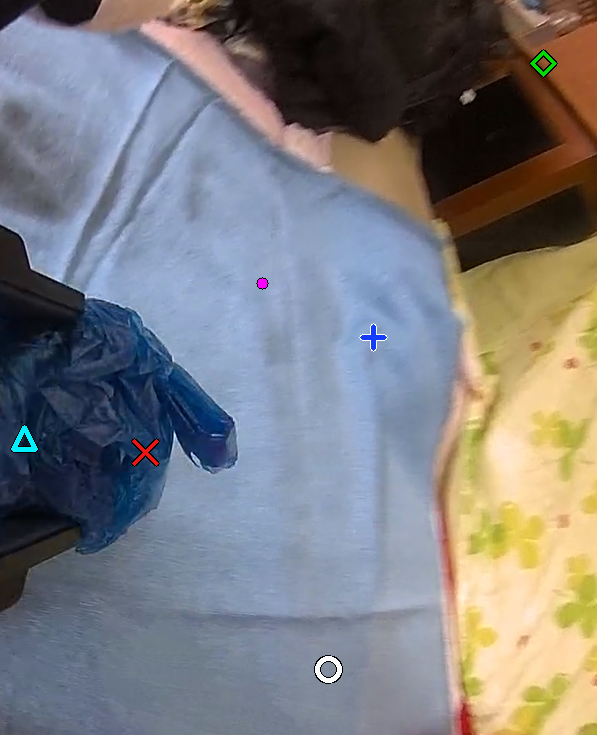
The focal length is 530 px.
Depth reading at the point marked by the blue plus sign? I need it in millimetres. 579
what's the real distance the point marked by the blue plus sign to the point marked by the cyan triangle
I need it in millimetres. 506
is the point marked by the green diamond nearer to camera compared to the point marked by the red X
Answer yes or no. no
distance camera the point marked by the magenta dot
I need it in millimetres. 442
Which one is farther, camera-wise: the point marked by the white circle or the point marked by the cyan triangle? point marked by the white circle
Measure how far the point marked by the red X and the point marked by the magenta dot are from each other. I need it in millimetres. 342
